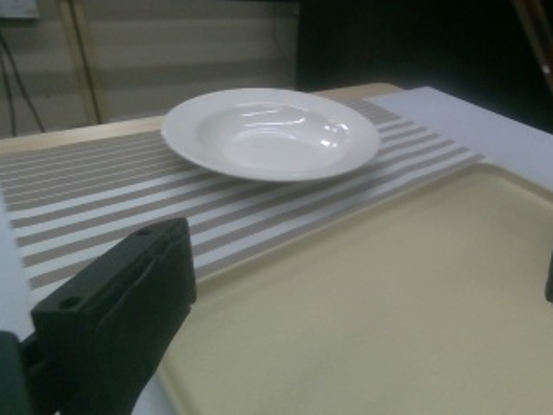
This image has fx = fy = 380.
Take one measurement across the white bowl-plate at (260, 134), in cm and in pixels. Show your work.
Real size: about 20.6 cm
Edges: (163, 134), (377, 134)
Apparent size = 377 - 163 = 214 px
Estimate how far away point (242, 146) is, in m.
0.392
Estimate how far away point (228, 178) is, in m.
0.345
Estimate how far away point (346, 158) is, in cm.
36.2
